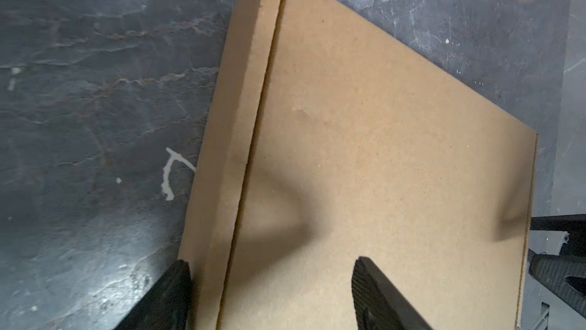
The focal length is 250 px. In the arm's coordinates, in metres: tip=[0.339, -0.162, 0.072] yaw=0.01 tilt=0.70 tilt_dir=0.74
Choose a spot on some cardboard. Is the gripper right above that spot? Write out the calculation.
Cardboard: pixel (357, 157)
Going straight down, the gripper lands at: (273, 277)
Gap right in the picture: about 0.043 m
Gap up in the picture: about 0.040 m
Picture right, in the arm's axes = (cos(yaw), sin(yaw)) = (cos(0.01), sin(0.01)) = (1.000, 0.010)
Picture up, in the arm's axes = (-sin(yaw), cos(yaw)) = (-0.010, 1.000)
Move = gap right * picture right + gap up * picture up = 0.043 * (1.000, 0.010) + 0.040 * (-0.010, 1.000) = (0.043, 0.040) m
Target = tip + move = (0.339, -0.162) + (0.043, 0.040) = (0.382, -0.122) m
Length of the move = sqrt(0.043^2 + 0.040^2) = 0.059 m
Lined up (within 0.02 m)? 0.059 >= 0.02, so no
